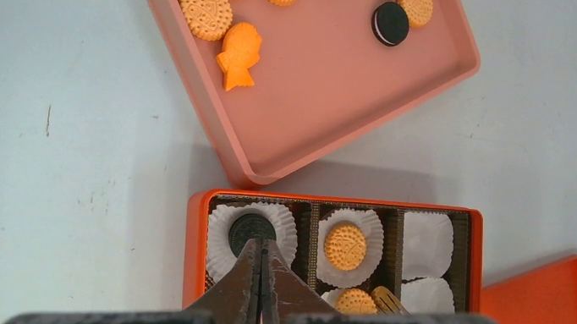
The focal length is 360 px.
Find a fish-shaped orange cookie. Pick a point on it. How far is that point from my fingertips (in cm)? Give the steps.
Where the fingertips would meet: at (262, 247), depth ≈ 14.9 cm
Fish-shaped orange cookie: at (238, 57), depth ≈ 32.3 cm
Forward = object depth − fingertip depth = 32.3 − 14.9 = 17.4 cm
Right of the fingertips ≈ -2.3 cm
Down from the fingertips ≈ -14.7 cm
Straight-line distance = √(forward² + right² + down²) = √(17.4² + (-2.3)² + (-14.7)²) = 22.9 cm
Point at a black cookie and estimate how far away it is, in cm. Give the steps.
Location: (252, 227)
Edge pixels: (228, 240), (270, 223)
Size in pixels = √((270 − 228)² + (240 − 223)²) = 45 px
Real size ≈ 4.3 cm
Depth = focal length × real size / size in pixels = 360 × 4.3 / 45 = 34.4 cm
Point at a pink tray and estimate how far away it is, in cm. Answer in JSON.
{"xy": [339, 83], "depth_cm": 38.8}
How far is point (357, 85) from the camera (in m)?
0.396
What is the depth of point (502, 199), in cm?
50.9
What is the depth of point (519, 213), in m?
0.524
